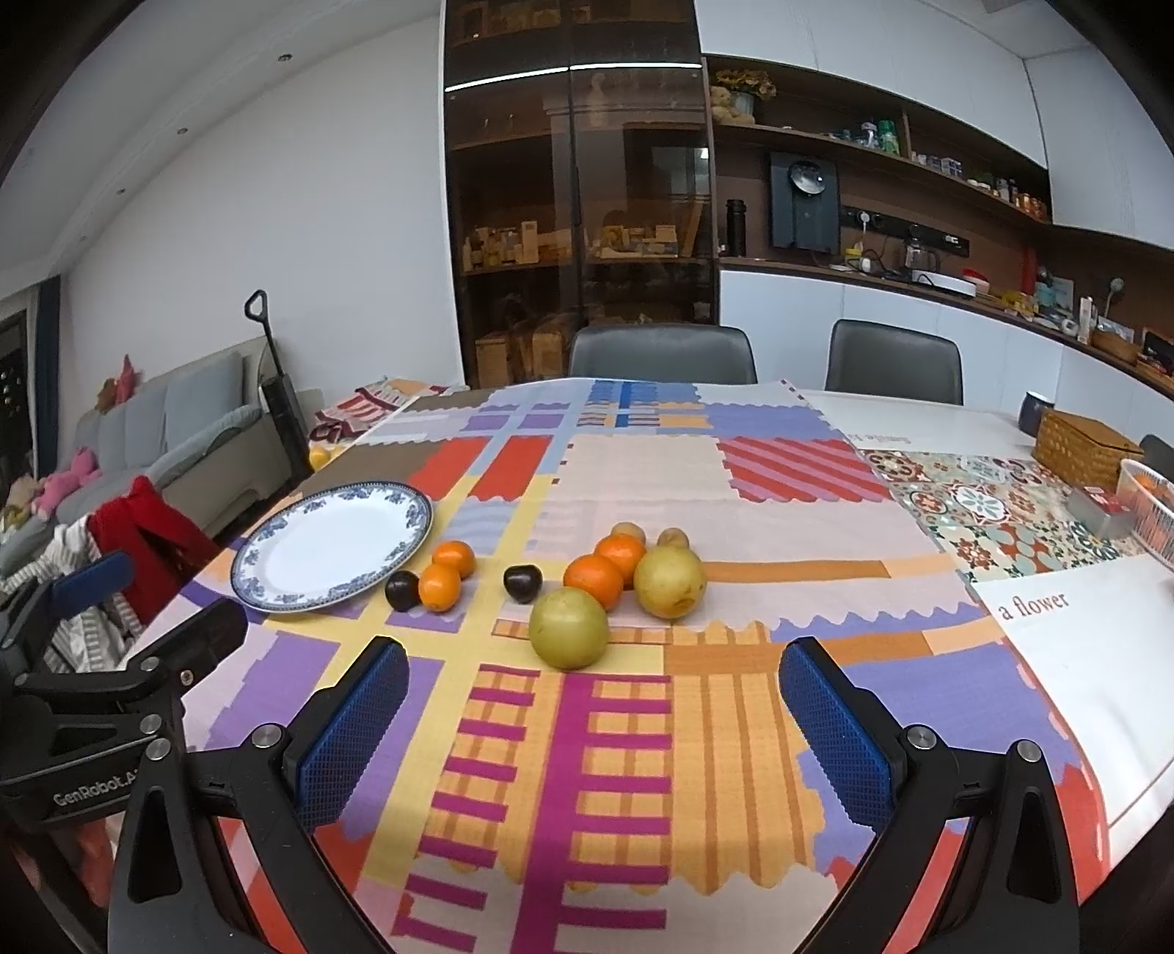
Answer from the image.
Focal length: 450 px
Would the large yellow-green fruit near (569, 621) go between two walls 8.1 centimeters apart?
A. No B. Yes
B. Yes
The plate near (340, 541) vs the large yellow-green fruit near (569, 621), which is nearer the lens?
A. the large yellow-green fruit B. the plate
A. the large yellow-green fruit
